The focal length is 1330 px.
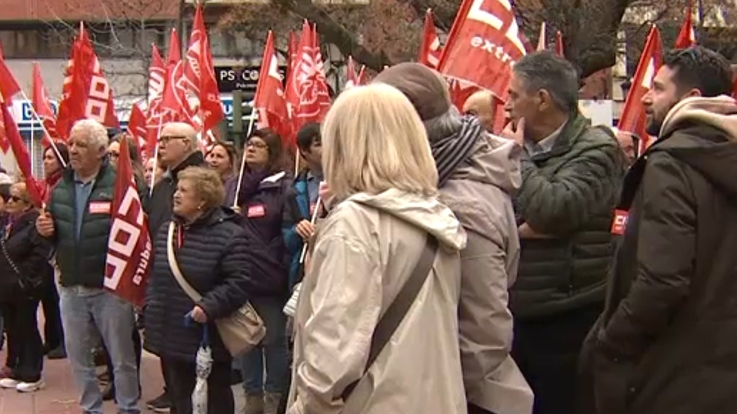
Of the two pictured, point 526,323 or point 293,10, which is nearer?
point 526,323

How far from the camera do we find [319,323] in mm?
3603

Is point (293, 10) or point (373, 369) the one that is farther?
point (293, 10)

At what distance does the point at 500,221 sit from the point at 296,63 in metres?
7.66

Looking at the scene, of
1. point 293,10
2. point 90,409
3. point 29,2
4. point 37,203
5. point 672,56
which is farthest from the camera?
point 29,2

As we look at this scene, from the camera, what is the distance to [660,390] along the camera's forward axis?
158 inches

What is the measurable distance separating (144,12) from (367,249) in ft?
84.3

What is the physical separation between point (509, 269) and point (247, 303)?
3.31m

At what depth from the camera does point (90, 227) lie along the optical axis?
28.2ft

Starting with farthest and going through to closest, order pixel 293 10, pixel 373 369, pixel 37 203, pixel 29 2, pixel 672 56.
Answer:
pixel 29 2 → pixel 293 10 → pixel 37 203 → pixel 672 56 → pixel 373 369

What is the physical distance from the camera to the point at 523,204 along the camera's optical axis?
198 inches

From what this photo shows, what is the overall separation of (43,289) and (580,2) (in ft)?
17.5

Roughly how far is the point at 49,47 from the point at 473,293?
131ft

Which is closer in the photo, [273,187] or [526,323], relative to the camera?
[526,323]

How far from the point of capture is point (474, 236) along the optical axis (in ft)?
13.7

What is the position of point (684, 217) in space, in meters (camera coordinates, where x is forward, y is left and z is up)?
(3.94, -0.94, -0.03)

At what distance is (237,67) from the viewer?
3429cm

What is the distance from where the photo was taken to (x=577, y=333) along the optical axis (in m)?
5.13

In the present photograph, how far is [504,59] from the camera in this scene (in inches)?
299

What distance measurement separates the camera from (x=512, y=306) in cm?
514

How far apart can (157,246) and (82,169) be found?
3.91 ft

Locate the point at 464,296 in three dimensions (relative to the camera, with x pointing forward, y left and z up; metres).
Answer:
(4.14, -0.30, -0.28)

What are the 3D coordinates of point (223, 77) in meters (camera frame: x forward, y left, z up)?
(39.14, 4.26, 3.80)
